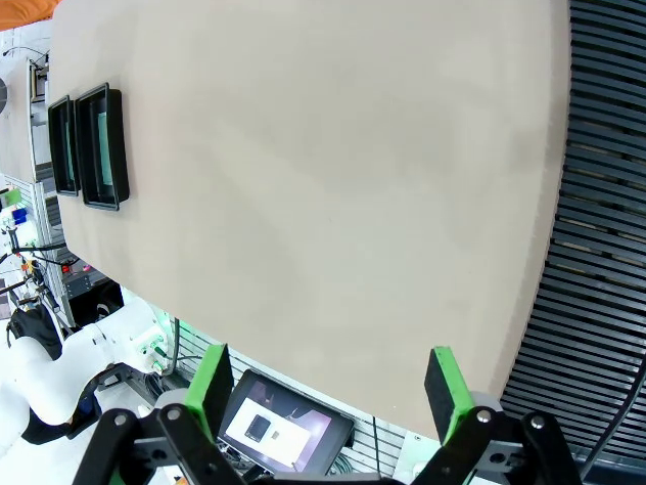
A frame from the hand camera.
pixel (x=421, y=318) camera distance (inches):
11.7
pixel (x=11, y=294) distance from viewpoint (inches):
77.1
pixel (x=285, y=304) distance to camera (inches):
14.9
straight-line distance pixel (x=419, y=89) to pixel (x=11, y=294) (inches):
116.3
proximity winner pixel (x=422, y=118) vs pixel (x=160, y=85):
pixel (x=422, y=118)
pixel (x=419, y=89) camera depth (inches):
9.6
